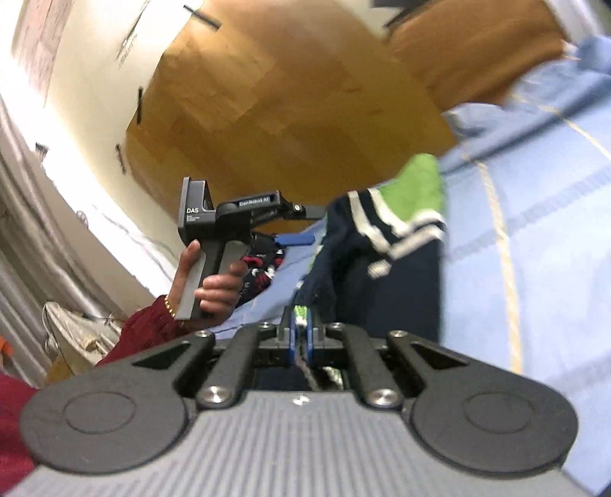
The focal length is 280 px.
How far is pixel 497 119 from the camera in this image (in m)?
0.33

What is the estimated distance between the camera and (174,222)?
35.15 inches

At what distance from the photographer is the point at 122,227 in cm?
91.4

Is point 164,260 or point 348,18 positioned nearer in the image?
point 348,18

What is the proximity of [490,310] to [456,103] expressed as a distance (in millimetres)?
450

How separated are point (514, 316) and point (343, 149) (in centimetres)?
51.0

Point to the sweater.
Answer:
(420, 187)

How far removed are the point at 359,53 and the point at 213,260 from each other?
0.46m

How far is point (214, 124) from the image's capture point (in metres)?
0.64

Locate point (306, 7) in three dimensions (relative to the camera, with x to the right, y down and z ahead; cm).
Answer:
(1.5, -47.2, 42.1)

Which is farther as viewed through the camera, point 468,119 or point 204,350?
point 468,119

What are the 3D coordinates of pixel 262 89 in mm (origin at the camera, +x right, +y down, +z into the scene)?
(-81, -341, 556)

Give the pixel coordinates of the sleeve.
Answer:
(328, 260)

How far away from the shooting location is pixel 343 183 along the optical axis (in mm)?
638

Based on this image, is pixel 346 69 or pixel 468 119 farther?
pixel 346 69

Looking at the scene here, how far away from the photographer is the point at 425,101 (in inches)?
18.24

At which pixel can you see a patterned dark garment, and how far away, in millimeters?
[260, 268], 633 millimeters

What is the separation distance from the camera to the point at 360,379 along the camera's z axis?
6.2cm

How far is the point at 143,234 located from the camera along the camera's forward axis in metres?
0.96

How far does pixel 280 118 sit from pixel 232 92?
0.13 metres
